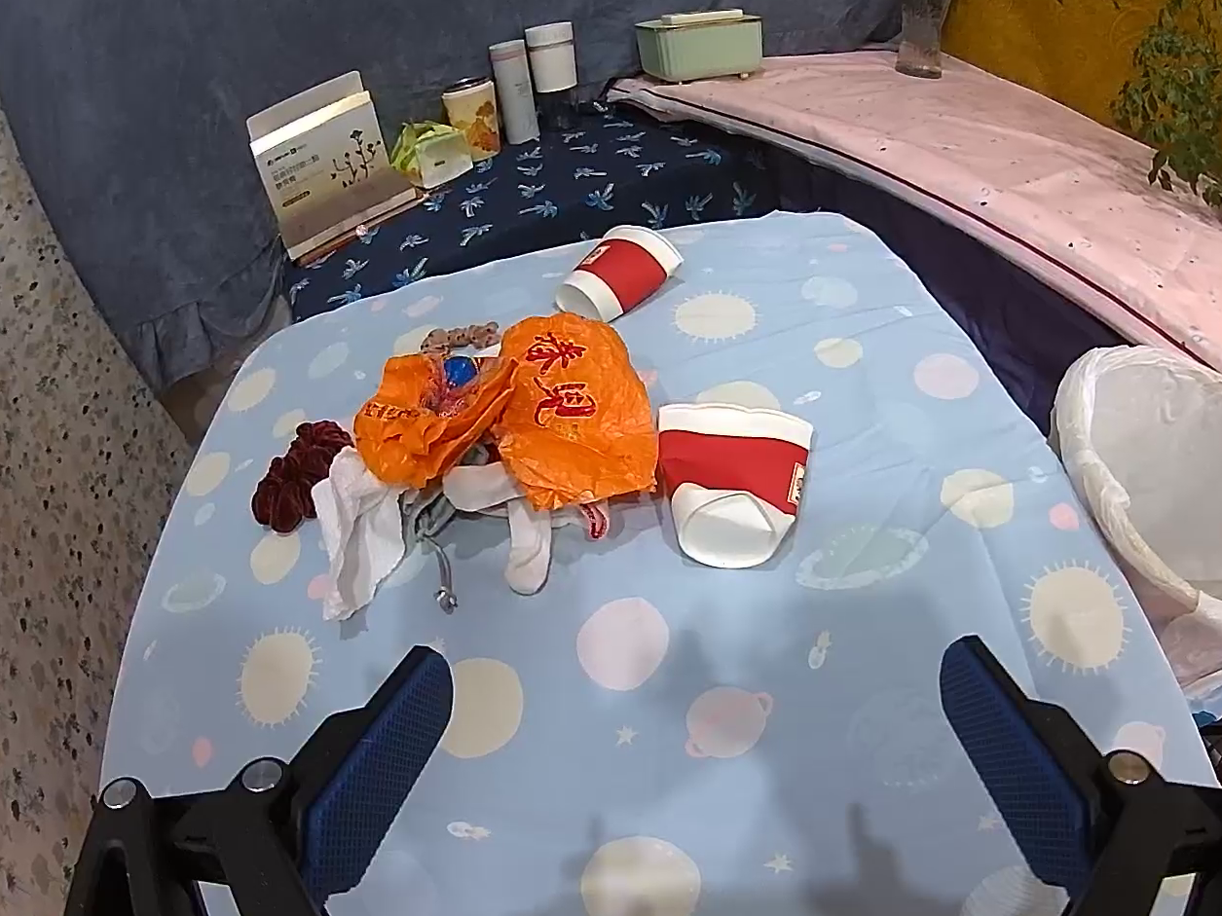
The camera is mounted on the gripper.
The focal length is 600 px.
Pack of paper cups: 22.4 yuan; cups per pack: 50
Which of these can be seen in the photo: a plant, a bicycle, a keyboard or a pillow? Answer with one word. Plant
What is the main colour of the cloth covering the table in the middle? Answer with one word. Blue
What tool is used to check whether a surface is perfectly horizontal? A spirit level
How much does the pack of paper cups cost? The pack of paper cups costs 22.4 yuan.
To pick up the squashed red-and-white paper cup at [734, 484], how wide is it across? 7.4cm
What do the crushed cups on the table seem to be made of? Paper or thin card
